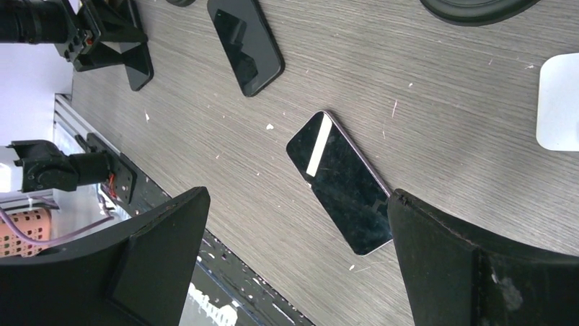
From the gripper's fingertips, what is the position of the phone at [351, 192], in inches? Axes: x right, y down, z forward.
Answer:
(2.1, 0.7, 6.5)
